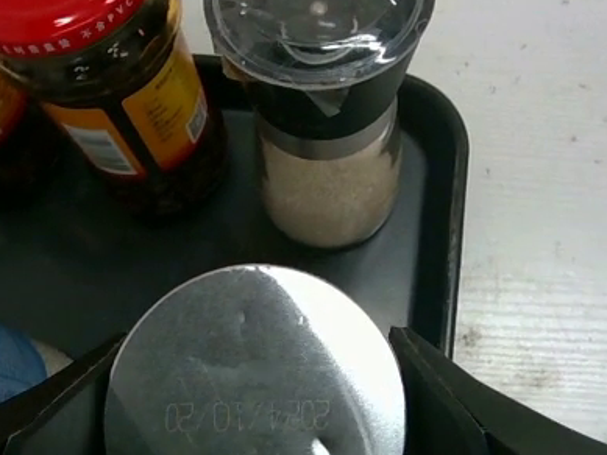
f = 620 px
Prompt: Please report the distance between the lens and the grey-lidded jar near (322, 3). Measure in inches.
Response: 6.5 in

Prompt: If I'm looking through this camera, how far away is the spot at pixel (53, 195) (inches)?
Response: 11.8 in

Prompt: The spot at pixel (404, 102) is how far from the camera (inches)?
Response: 11.3 in

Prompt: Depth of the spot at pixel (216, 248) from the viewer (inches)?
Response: 11.2 in

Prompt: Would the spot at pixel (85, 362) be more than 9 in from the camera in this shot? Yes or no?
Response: No

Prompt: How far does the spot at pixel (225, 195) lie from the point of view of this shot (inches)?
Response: 11.5 in

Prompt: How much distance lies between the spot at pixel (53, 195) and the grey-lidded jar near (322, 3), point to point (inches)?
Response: 7.4 in

